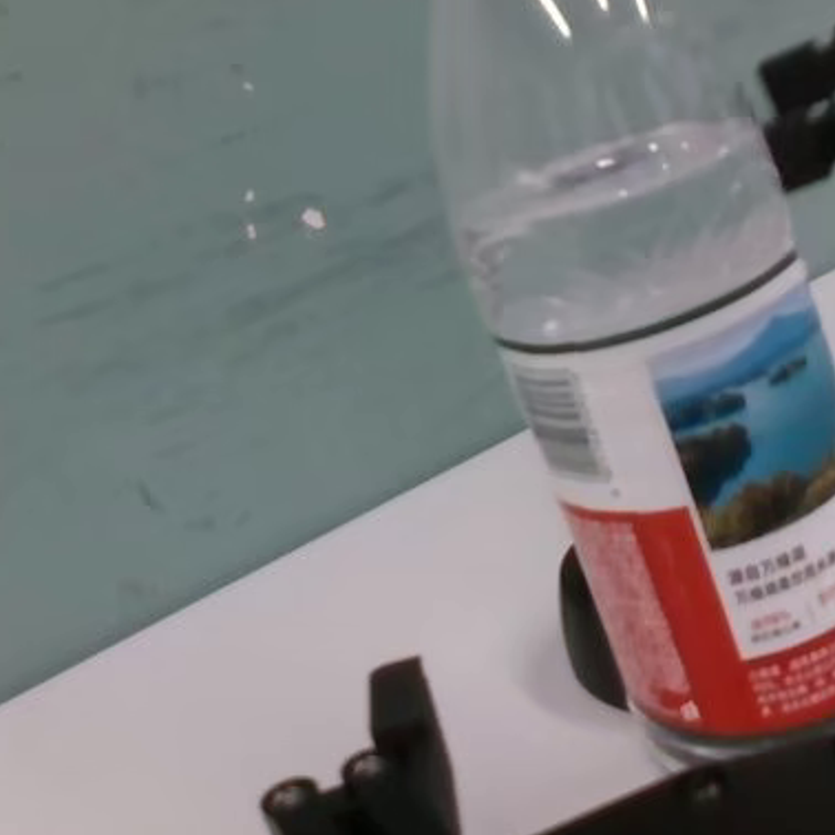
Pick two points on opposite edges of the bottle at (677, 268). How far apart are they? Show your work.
Actual size ~ 5.9 cm
Opposite edges: (490, 325), (790, 234)
Size in the image = sqrt((790 - 490)**2 + (325 - 234)**2) = 313 px
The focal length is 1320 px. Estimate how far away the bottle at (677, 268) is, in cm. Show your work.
Depth = focal length * actual size / size in the image = 1320 * 5.9 / 313 = 24.9 cm
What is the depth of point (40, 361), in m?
0.50
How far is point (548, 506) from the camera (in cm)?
50.1
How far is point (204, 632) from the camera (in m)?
0.51
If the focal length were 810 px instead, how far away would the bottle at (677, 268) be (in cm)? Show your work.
Depth = focal length * actual size / size in the image = 810 * 5.9 / 313 = 15.3 cm
